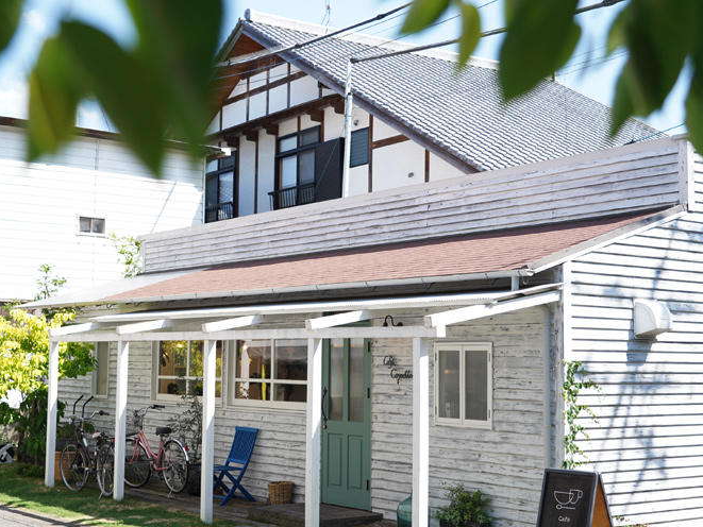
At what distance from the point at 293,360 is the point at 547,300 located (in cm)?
448

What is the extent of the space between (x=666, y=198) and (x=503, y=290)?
225 cm

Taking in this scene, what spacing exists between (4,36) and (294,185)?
20.3 m

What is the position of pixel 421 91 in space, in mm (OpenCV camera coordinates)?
(1514, -3719, 19829)

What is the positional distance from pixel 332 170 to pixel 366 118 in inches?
55.0

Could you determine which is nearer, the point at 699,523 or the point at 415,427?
the point at 415,427

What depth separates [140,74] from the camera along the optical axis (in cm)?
62

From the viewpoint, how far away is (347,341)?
1166cm

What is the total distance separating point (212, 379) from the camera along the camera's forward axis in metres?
10.7

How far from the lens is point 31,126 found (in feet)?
2.18

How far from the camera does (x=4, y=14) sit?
2.22 feet

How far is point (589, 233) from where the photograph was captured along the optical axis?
9.62 meters

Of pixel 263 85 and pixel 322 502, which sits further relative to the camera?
pixel 263 85

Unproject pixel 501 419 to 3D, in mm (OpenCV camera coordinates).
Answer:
(1548, 1612, 9460)

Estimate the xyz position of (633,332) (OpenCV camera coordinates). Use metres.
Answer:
(2.93, 0.72, 9.61)

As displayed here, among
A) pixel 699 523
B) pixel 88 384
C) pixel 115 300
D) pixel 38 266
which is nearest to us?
pixel 699 523

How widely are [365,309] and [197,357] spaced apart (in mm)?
5293

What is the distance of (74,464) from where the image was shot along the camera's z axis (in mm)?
13574

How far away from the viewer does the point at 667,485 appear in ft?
31.5

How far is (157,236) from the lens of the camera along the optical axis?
17.3 m

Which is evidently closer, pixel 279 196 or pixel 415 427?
pixel 415 427

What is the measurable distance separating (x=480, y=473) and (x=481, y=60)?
8.90m

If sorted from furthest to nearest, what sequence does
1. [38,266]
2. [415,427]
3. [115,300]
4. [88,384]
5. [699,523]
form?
[38,266] > [88,384] > [115,300] > [699,523] > [415,427]
